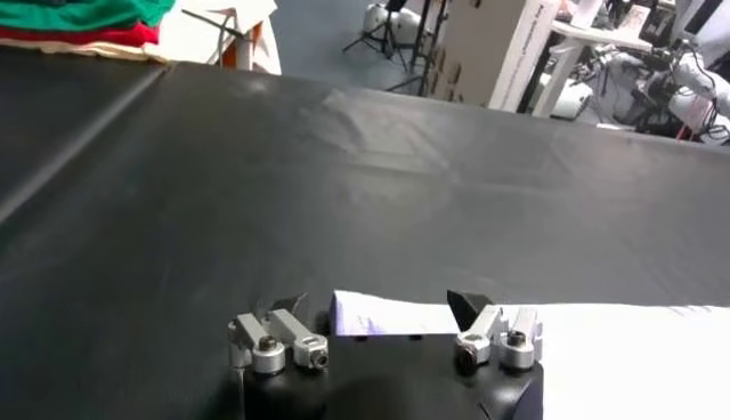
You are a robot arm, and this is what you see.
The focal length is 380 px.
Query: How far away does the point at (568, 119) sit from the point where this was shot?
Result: 281.6 cm
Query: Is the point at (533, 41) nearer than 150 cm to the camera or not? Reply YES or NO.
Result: YES
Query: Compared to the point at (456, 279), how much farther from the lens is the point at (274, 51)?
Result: 78.8 cm
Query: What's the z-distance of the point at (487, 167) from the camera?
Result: 43.4 cm
